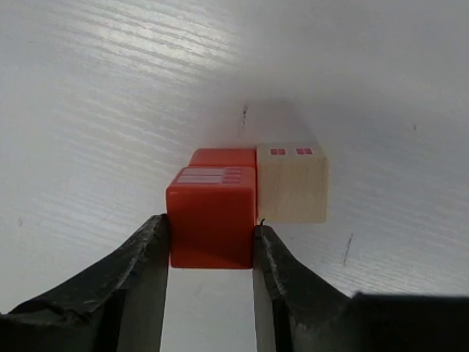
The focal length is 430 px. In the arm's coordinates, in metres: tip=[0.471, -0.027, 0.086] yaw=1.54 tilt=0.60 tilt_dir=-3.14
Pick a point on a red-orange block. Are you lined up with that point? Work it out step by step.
Red-orange block: at (211, 200)
Where the gripper would land if lowered vertically: (211, 230)
Error right in the picture ≈ 0.001 m
Error up in the picture ≈ 0.012 m
Picture right, in the arm's axes = (cos(yaw), sin(yaw)) = (cos(1.54), sin(1.54)) = (0.031, 1.000)
Picture up, in the arm's axes = (-sin(yaw), cos(yaw)) = (-1.000, 0.031)
Move = error right × picture right + error up × picture up = 0.001 × (0.031, 1.000) + 0.012 × (-1.000, 0.031) = (-0.012, 0.001) m
Target = tip + move = (0.471, -0.027) + (-0.012, 0.001) = (0.459, -0.026) m
Length of the move = √((-0.012)² + 0.001²) = 0.012 m
Lined up (within 0.02 m)? 0.012 < 0.02, so yes
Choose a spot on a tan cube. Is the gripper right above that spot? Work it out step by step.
Tan cube: at (292, 168)
Where the gripper would land if lowered vertically: (211, 230)
Error right in the picture ≈ 0.032 m
Error up in the picture ≈ 0.014 m
Picture right, in the arm's axes = (cos(yaw), sin(yaw)) = (cos(1.54), sin(1.54)) = (0.031, 1.000)
Picture up, in the arm's axes = (-sin(yaw), cos(yaw)) = (-1.000, 0.031)
Move = error right × picture right + error up × picture up = 0.032 × (0.031, 1.000) + 0.014 × (-1.000, 0.031) = (-0.013, 0.032) m
Target = tip + move = (0.471, -0.027) + (-0.013, 0.032) = (0.458, 0.005) m
Length of the move = √((-0.013)² + 0.032²) = 0.035 m
Lined up (within 0.02 m)? 0.035 ≥ 0.02, so no
